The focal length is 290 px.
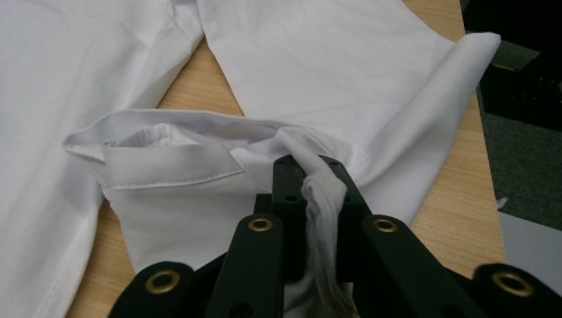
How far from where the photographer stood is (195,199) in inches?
4.30

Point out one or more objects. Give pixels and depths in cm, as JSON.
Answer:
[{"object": "cuff", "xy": [318, 219], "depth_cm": 7.9}]

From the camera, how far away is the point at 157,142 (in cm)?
12.5

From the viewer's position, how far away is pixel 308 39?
19.0 centimetres

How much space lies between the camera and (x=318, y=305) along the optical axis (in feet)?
0.266

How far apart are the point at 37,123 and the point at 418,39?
0.764 feet

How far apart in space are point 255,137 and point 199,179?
0.114 feet

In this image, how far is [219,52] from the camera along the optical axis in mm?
175

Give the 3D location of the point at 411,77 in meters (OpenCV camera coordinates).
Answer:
(0.080, -0.050, 0.176)

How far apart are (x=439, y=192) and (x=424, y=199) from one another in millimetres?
16

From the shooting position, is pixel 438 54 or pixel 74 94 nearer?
pixel 74 94

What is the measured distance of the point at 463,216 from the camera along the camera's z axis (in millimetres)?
131

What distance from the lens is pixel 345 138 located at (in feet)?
0.449

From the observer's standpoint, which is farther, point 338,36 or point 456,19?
point 456,19

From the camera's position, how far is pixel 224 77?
0.172 m

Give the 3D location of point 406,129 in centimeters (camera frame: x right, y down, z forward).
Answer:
(5.5, -1.3, 12.6)

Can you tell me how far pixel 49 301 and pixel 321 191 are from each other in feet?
0.281
